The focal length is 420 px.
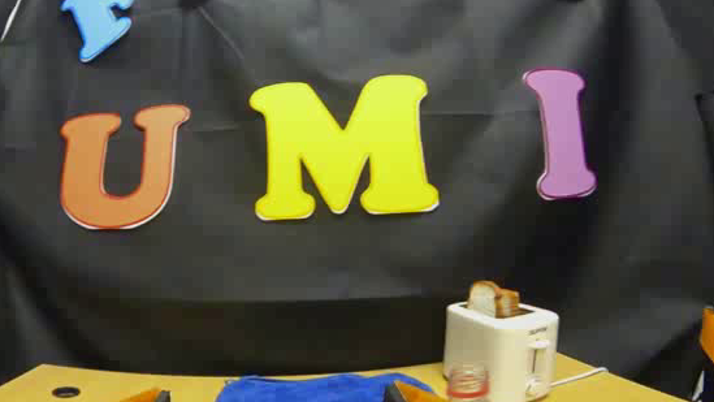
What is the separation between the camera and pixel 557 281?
2.458 ft

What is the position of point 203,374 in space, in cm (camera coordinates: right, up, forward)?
(-28.0, -37.3, 68.3)

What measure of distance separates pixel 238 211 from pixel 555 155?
624mm

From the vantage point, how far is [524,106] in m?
0.769

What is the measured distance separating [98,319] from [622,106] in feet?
3.985

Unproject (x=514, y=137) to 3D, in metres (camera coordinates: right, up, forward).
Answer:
(0.307, 0.140, 0.758)

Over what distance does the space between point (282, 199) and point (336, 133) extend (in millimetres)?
169

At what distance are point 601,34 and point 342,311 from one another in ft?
2.951

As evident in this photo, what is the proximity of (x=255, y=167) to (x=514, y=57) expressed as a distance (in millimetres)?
590

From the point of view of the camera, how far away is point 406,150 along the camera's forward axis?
0.755m

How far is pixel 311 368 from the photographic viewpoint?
702 millimetres

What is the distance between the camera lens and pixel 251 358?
0.692m

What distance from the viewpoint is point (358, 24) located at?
2.609ft

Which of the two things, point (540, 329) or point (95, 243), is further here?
point (95, 243)

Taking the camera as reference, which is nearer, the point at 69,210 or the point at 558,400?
the point at 558,400

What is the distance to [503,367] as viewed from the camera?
518mm

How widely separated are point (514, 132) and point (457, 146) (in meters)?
0.124

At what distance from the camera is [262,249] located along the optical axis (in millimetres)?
720

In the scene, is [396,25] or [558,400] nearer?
[558,400]

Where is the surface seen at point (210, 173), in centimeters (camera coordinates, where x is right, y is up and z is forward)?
(-27.2, 6.0, 73.9)

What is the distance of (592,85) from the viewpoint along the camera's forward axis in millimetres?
775
